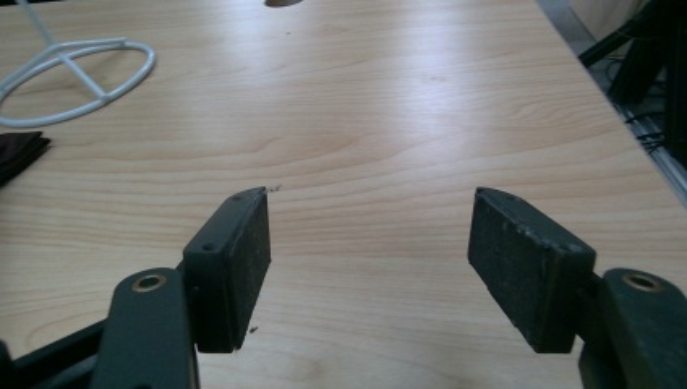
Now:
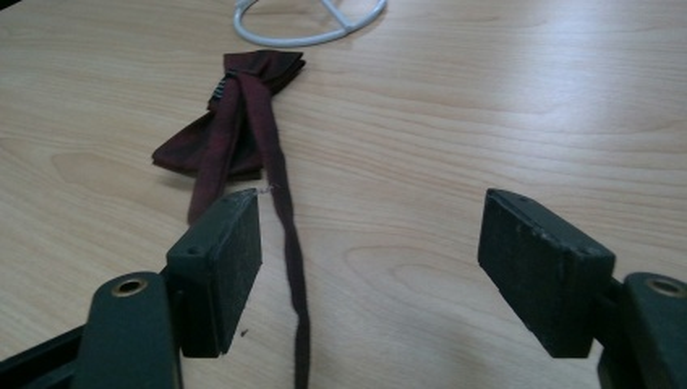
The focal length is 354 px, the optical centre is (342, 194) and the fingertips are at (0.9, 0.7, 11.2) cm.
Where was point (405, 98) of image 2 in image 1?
[142, 158]
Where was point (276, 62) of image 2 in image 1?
[13, 145]
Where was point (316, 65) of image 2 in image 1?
[65, 140]
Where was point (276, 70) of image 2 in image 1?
[10, 153]
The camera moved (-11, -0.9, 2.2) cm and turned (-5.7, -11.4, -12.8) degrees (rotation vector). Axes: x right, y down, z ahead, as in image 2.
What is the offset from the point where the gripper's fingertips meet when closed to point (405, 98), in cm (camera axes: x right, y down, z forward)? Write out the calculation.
Same point in image 1: (142, 158)
Lens distortion: small
With the camera's turn undone = (142, 158) rotated by (5.7, 11.4, 12.8) degrees = (239, 93)
Shift in x = 239 - 405 = -166 px
Pixels from centre = 239 - 342 = -103 px
Depth = (focal length * move right - pixels from centre * move ahead) / shift = (354 * (-11) - (-103) * 2.2) / (-166) = (-3894 - (-226.6)) / (-166) = -3667.4 / (-166) = 22.1 cm
Right of the camera = (x - centre x) * depth / focal length = (405 - 342) * 22.1 / 354 = 3.9 cm
Down from the camera = (y - centre y) * depth / focal length = (98 - 194) * 22.1 / 354 = -6.0 cm
From the fingertips = (right, down, depth) - fingertips = (3.9, -6.0, 22.1) - (0.9, 0.7, 11.2) = (3.0, -6.7, 10.9) cm
Would closing now pinch that exact spot? no
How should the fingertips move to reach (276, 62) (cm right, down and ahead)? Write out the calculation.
Same point in image 1: (13, 145)
Lens distortion: small
With the camera's turn undone = (13, 145) rotated by (5.7, 11.4, 12.8) degrees = (138, 61)
Shift in x = 138 - 276 = -138 px
Pixels from centre = 138 - 342 = -204 px
Depth = (focal length * move right - pixels from centre * move ahead) / shift = (354 * (-11) - (-204) * 2.2) / (-138) = (-3894 - (-448.8)) / (-138) = -3445.2 / (-138) = 25.0 cm
Right of the camera = (x - centre x) * depth / focal length = (276 - 342) * 25.0 / 354 = -4.7 cm
Down from the camera = (y - centre y) * depth / focal length = (62 - 194) * 25.0 / 354 = -9.3 cm
From the fingertips = (right, down, depth) - fingertips = (-4.7, -9.3, 25.0) - (0.9, 0.7, 11.2) = (-5.6, -10.0, 13.8) cm
Would closing now pinch that exact spot? no
